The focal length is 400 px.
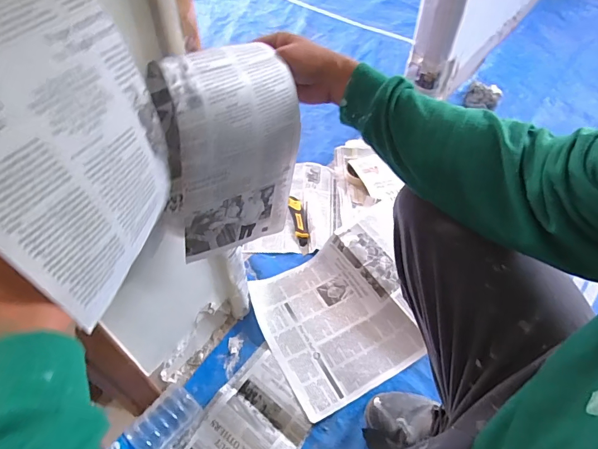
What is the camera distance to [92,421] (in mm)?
232

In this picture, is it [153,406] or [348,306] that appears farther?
[348,306]

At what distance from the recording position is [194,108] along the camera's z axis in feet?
1.258

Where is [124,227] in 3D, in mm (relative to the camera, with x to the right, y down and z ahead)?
(-137, 2, 316)

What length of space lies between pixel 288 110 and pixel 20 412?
0.374 metres

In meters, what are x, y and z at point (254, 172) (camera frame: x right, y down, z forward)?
(-0.056, -0.065, 0.503)

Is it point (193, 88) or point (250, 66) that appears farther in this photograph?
point (250, 66)

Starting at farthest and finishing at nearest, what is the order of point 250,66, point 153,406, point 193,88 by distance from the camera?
point 153,406, point 250,66, point 193,88

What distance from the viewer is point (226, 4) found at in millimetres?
1864

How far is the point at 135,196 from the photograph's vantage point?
1.057 feet

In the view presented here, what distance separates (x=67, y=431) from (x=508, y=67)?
169.8cm

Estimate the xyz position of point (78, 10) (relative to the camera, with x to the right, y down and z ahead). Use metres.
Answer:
(-0.146, -0.141, 0.265)

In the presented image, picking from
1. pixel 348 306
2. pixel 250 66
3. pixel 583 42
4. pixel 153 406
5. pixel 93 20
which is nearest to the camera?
pixel 93 20

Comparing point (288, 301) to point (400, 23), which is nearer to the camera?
point (288, 301)

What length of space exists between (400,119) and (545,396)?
0.294 metres

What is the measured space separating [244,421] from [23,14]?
0.686 meters

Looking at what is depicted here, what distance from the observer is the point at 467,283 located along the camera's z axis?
0.436 meters

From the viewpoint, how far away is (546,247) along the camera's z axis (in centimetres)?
35.2

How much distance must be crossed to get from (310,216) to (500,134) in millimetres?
671

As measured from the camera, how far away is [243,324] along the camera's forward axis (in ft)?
2.841

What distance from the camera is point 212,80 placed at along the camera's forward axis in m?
0.393

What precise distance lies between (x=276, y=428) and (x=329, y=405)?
0.346 ft

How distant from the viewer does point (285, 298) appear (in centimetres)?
89.2
